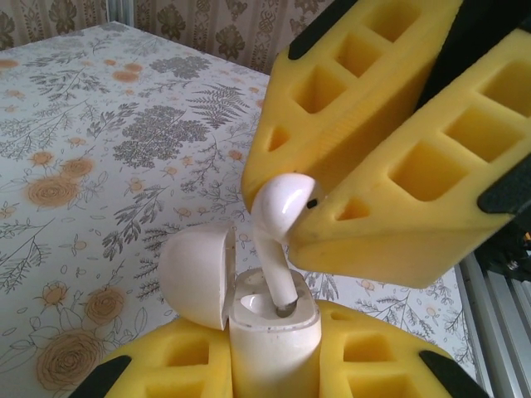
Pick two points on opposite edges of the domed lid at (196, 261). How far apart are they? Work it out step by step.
Actual size ~ 2.1 cm
Endpoints: (196, 225), (196, 322)
Size in pixels = 322 - 225 = 97 px
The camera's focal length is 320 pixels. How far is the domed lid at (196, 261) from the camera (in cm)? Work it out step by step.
Depth = focal length * actual size / size in pixels = 320 * 2.1 / 97 = 6.9 cm
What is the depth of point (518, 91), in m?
0.06
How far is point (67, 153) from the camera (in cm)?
36.1
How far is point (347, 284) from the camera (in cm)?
32.0
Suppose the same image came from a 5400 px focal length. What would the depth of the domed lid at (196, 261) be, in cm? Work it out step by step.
Depth = focal length * actual size / size in pixels = 5400 * 2.1 / 97 = 116.9 cm
